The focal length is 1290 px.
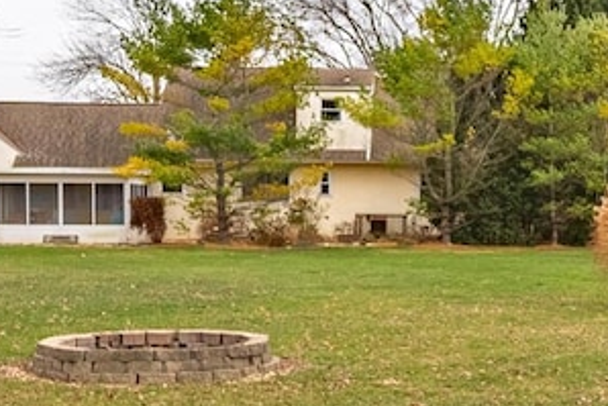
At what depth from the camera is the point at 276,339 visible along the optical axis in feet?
40.7

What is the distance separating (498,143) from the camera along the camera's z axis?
33.7m

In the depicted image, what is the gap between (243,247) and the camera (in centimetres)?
3143

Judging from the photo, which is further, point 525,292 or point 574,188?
point 574,188

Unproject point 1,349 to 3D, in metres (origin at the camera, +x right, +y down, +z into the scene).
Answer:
(-2.77, 1.34, 12.02)

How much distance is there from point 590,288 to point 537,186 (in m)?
15.2

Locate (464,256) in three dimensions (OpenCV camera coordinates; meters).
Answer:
(3.60, 1.19, 28.96)

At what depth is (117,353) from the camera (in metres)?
10.1

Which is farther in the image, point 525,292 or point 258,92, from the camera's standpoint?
point 258,92

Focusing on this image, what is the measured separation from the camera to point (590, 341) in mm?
12038

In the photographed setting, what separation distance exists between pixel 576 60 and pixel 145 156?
11.0m

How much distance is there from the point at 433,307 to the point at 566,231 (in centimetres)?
1913

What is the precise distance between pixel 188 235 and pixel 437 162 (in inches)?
276

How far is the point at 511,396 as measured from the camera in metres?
9.03

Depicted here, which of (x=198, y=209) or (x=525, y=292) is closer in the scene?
(x=525, y=292)

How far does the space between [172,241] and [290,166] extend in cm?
439

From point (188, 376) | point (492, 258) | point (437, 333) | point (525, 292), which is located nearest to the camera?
point (188, 376)

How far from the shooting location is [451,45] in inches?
1244

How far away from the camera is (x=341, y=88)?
35565mm

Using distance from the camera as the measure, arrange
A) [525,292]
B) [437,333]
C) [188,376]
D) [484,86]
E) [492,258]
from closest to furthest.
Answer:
[188,376], [437,333], [525,292], [492,258], [484,86]

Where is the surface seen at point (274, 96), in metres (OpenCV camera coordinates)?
(-0.73, -2.62, 31.77)

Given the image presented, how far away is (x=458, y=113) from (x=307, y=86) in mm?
4026

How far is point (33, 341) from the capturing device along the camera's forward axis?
41.4 ft
